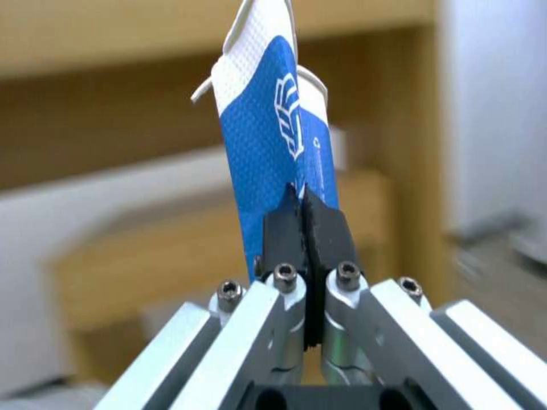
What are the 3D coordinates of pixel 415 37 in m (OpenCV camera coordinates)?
(0.260, -0.231, 0.505)

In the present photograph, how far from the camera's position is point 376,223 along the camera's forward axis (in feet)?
1.817

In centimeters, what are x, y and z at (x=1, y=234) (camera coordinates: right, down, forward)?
(-92.5, 7.6, 92.9)

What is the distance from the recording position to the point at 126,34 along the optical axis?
364 millimetres

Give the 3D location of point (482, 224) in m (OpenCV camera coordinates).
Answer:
(1.177, 0.086, 1.543)

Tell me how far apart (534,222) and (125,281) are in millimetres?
1424

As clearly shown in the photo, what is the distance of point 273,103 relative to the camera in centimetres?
14.8

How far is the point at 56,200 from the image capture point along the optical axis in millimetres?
954

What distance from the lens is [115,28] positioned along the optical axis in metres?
0.360

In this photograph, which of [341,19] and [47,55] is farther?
[341,19]

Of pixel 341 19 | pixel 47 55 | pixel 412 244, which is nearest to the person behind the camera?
pixel 47 55

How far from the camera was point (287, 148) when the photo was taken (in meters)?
0.146

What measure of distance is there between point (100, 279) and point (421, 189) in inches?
23.59

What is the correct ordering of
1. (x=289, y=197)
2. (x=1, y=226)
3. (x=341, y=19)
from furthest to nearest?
(x=1, y=226)
(x=341, y=19)
(x=289, y=197)

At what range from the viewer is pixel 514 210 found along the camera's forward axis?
5.200ft

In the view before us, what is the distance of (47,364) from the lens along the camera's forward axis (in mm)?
1020

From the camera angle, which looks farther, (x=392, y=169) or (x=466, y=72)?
(x=466, y=72)

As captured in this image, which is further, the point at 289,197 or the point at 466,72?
the point at 466,72

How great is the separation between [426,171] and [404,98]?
0.118 m

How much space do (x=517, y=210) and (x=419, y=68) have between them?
5.203 ft

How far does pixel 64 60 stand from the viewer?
13.96 inches

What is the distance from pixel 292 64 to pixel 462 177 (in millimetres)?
1660

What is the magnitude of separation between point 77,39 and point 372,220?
524mm
